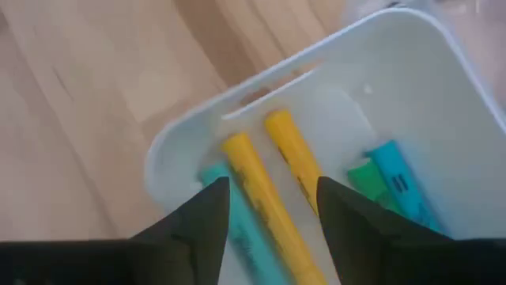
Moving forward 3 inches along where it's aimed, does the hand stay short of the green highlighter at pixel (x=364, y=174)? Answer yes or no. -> No.
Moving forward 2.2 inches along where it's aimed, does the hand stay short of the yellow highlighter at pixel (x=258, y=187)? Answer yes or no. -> No.
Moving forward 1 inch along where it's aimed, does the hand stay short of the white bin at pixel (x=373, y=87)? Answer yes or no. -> Yes.
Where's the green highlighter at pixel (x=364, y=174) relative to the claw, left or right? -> Right.
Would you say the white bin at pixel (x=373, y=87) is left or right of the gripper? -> Right.
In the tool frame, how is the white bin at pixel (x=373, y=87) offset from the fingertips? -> Right: 2.6 inches / up: 1.3 inches / forward: 2.6 inches.
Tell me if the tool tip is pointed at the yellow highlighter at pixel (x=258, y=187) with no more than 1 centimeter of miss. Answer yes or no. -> No.
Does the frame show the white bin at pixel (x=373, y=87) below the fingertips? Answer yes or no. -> No.
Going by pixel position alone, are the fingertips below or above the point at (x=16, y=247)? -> Above.
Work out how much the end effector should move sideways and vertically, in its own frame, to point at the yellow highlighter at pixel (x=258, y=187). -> Left: 0.2 inches / down: 0.9 inches.
